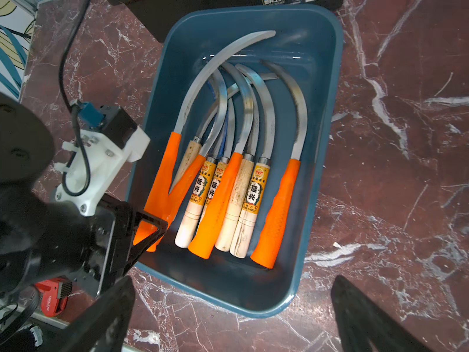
From the wrist cam's point of view, where is the teal tray at [332, 91] relative to the gripper's aim, horizontally and vertically?
a) 0.112 m to the left, then 0.066 m down
b) 0.112 m to the left, then 0.066 m up
c) 0.112 m to the right, then 0.066 m down
d) 0.112 m to the right, then 0.066 m up
Answer:
d
Fingertips to the orange sickle handle at [165, 170], what's the distance?
a) 0.219 m
b) 0.316 m
Answer:
a
How far is it, along the gripper's heading, from the fingertips to the teal tray at [332, 91]?
a) 0.106 m
b) 0.176 m
Answer:
b
